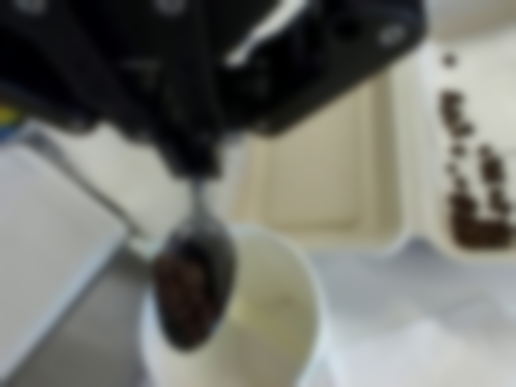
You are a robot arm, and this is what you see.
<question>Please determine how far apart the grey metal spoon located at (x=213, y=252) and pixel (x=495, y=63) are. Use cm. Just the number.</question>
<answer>30.3</answer>
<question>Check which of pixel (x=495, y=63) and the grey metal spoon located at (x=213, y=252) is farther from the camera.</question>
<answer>pixel (x=495, y=63)</answer>
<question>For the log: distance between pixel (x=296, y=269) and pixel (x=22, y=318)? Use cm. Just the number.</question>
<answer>14.0</answer>
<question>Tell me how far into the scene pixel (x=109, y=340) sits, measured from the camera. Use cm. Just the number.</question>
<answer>25.1</answer>
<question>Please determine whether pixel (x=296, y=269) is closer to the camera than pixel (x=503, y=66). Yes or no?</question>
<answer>Yes</answer>
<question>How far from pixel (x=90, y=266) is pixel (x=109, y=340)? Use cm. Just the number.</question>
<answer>6.8</answer>
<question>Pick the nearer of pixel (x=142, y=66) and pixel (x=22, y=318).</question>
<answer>pixel (x=142, y=66)</answer>
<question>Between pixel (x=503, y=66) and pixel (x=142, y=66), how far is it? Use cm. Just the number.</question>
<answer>32.7</answer>
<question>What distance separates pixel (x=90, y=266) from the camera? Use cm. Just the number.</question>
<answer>21.0</answer>
